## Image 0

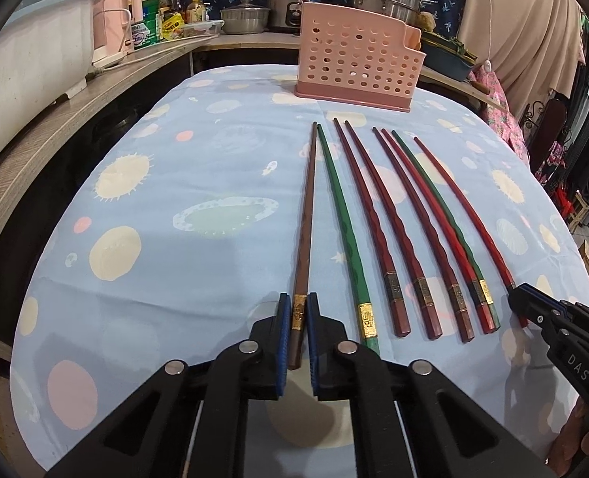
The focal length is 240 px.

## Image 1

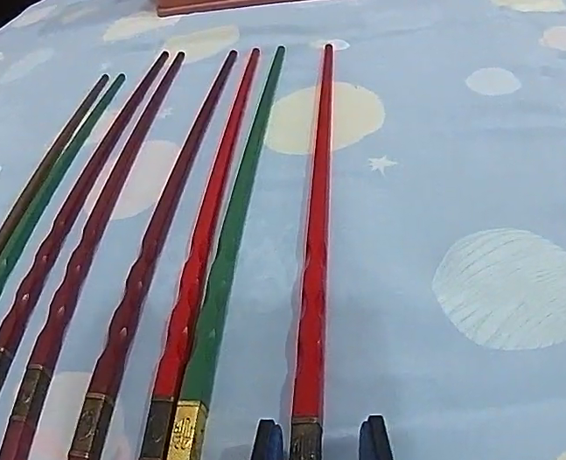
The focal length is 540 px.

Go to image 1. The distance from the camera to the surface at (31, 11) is 480mm.
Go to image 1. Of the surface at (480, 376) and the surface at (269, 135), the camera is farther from the surface at (269, 135).
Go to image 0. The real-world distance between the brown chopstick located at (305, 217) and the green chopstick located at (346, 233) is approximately 30mm.
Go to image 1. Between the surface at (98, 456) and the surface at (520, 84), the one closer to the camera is the surface at (98, 456).
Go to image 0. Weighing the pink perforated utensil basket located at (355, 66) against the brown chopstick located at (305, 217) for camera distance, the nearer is the brown chopstick.
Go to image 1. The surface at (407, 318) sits 147mm from the camera.
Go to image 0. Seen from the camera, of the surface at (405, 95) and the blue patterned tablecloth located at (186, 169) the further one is the surface at (405, 95).
